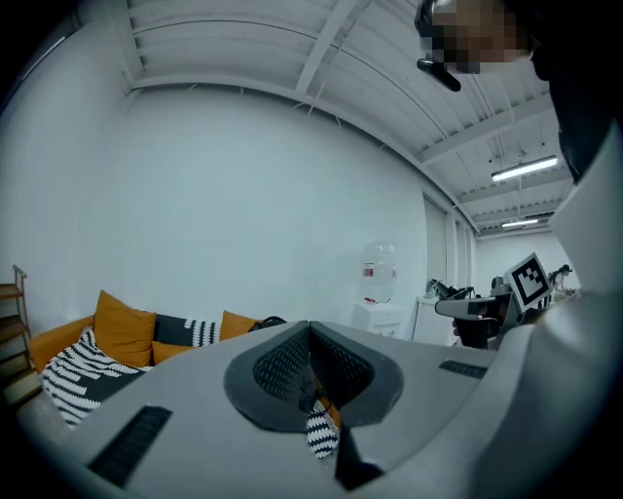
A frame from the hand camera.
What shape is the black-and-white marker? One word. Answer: Square
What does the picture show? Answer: A fisheye view past grey gripper jaws shows a white-walled room with an orange sofa with cushions and a patterned throw, a water dispenser, and part of a person at the upper right.
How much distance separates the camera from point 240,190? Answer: 958 mm
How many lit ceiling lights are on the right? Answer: Two lights.
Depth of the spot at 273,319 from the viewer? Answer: 769 mm
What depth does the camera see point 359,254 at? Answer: 1298 mm
